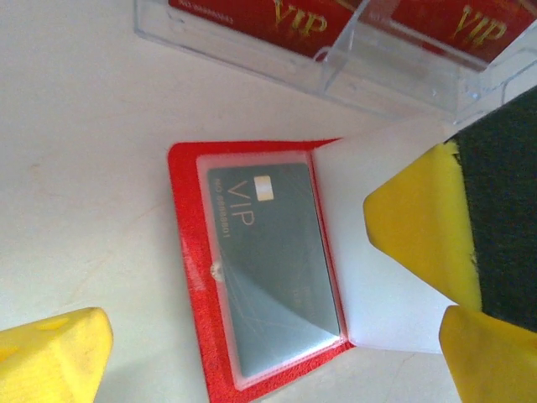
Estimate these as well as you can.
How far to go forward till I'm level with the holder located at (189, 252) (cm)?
4
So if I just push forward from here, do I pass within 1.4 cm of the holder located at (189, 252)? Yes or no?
No
